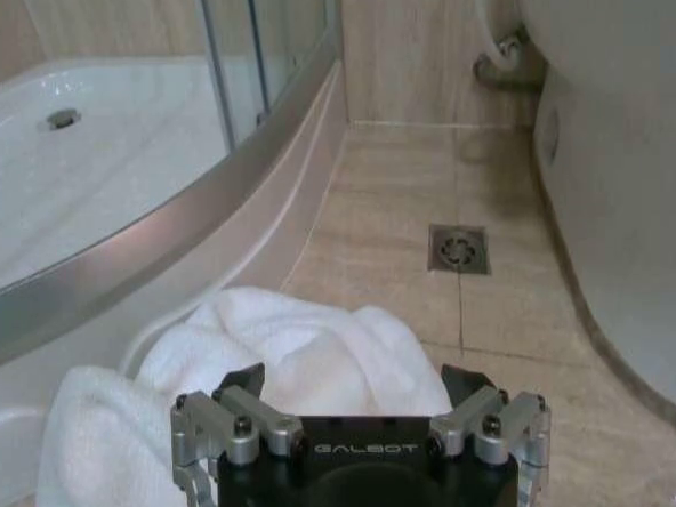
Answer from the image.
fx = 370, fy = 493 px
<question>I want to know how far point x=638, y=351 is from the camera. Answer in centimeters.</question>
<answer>Depth: 39.5 cm.</answer>
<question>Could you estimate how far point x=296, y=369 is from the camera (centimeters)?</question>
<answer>It's roughly 32.1 cm from the lens.</answer>
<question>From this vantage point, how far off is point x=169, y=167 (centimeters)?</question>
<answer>Around 63.8 cm.</answer>
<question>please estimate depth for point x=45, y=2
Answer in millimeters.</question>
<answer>That's 906 mm.</answer>
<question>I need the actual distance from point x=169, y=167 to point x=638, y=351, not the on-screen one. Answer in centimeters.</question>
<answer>68.6 cm</answer>
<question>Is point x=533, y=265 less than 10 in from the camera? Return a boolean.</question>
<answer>False</answer>
